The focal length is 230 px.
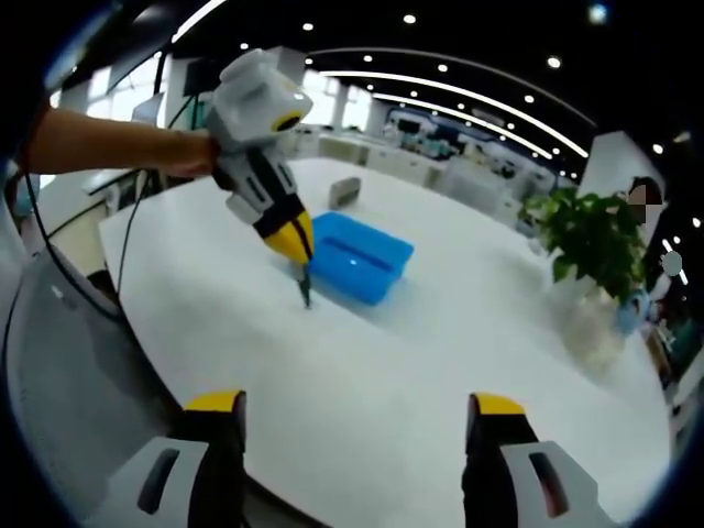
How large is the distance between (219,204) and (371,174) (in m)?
0.72

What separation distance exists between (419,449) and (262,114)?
30.7 cm

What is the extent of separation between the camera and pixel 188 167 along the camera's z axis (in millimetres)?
157

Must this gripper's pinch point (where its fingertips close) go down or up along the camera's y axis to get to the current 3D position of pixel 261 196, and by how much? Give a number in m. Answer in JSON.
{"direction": "up", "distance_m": 0.133}

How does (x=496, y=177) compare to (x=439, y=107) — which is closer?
(x=496, y=177)

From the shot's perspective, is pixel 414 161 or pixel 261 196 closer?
pixel 261 196

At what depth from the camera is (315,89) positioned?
10.724 ft

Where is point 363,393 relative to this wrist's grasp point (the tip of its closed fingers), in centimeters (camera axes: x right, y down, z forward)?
(0.4, 5.1, 8.5)

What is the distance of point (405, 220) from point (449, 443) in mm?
531

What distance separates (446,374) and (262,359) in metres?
0.21

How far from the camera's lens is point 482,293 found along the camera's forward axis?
1.305 ft

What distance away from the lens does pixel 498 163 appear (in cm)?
377.7

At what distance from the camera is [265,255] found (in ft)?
1.17

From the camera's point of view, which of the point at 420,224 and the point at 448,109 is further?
the point at 448,109

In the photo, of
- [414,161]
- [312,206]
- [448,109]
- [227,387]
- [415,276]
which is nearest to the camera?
[227,387]

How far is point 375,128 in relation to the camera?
4440 mm

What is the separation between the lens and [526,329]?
337 millimetres

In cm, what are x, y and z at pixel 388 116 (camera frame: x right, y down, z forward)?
(74.4, -360.7, 421.8)

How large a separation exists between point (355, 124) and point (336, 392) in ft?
18.00

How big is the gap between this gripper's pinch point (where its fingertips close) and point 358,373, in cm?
10.9

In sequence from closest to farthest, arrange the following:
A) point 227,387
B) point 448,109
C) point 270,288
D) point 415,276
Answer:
point 227,387 < point 270,288 < point 415,276 < point 448,109

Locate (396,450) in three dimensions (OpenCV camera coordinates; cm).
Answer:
(3.7, 15.5, 16.6)

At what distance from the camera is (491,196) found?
4.113 feet

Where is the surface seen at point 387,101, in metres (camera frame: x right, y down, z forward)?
(0.725, -3.955, 4.073)

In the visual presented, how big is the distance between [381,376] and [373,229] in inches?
9.67

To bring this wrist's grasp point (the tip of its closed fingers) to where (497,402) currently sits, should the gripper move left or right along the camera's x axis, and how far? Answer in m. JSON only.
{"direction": "right", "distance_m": 0.061}

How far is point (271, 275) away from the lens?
0.32m
